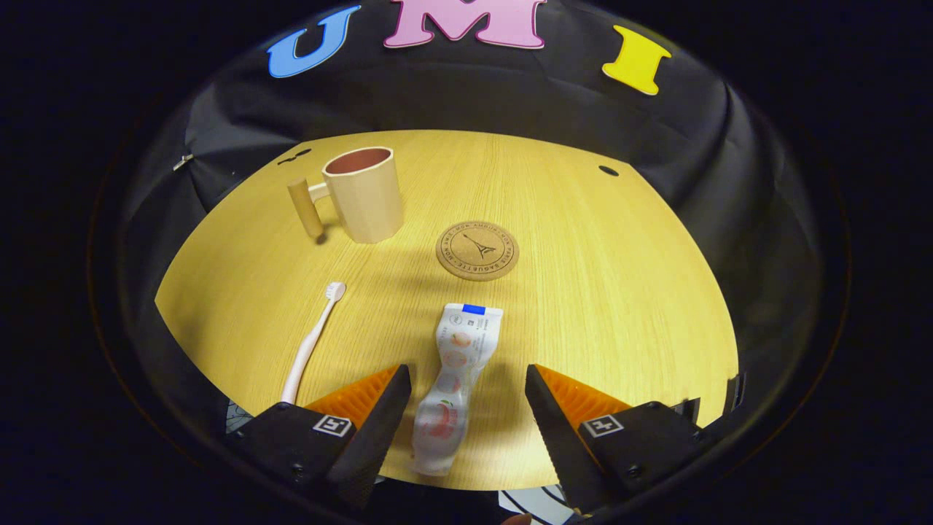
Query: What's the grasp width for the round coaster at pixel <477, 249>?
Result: Approx. 89 millimetres.
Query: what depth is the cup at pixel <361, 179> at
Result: Approx. 187 millimetres.
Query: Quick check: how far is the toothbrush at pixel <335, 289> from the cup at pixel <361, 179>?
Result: Approx. 120 millimetres.
